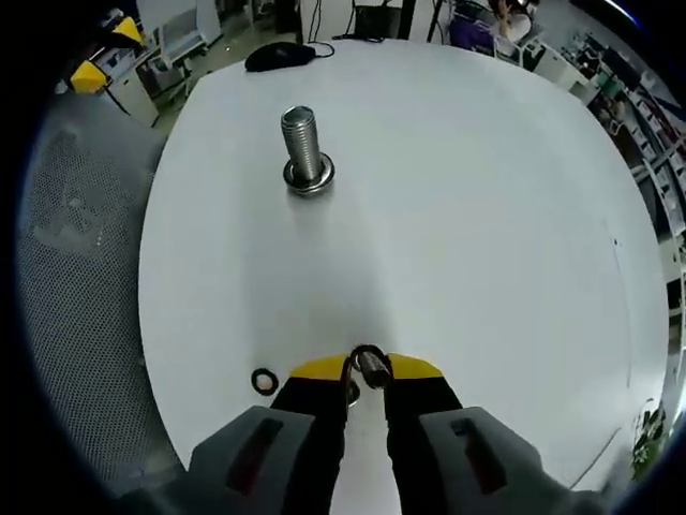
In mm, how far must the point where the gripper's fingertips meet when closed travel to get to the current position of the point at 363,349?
8

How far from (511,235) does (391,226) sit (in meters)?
0.106

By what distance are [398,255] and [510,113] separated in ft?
0.955

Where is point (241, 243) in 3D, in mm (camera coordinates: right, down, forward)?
(-85, -9, 149)

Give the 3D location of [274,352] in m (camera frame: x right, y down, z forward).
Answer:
(-0.053, 0.061, 0.128)

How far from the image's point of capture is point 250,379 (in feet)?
0.396

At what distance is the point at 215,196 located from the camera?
0.528 feet

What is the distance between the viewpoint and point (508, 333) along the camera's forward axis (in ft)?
0.441

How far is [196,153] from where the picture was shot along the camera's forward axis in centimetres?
17.8

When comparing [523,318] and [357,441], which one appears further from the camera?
[523,318]

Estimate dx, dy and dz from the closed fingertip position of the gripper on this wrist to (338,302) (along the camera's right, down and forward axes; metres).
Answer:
(-0.024, -0.026, 0.012)

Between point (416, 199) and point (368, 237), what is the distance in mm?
50

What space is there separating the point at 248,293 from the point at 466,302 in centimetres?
14.9

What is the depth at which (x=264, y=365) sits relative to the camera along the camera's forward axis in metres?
0.124

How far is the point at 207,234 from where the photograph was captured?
150mm

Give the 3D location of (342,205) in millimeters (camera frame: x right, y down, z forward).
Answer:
(-12, -36, 160)

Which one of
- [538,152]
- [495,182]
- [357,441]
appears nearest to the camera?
[357,441]

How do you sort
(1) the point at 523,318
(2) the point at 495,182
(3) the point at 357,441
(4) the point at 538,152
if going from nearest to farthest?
(3) the point at 357,441
(1) the point at 523,318
(2) the point at 495,182
(4) the point at 538,152

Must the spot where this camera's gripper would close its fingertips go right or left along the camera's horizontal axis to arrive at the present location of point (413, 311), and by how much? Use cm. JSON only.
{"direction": "right", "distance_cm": 2.4}

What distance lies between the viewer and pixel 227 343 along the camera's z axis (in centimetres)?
12.7

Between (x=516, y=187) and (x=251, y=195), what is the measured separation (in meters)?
0.241

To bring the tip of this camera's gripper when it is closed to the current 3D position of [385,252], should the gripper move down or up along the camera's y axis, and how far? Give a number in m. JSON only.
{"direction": "up", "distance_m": 0.057}

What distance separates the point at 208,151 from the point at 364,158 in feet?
0.535

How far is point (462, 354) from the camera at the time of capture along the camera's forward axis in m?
0.130

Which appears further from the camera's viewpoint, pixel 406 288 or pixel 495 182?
pixel 495 182

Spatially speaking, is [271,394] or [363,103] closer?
[271,394]

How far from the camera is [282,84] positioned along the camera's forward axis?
0.707 ft
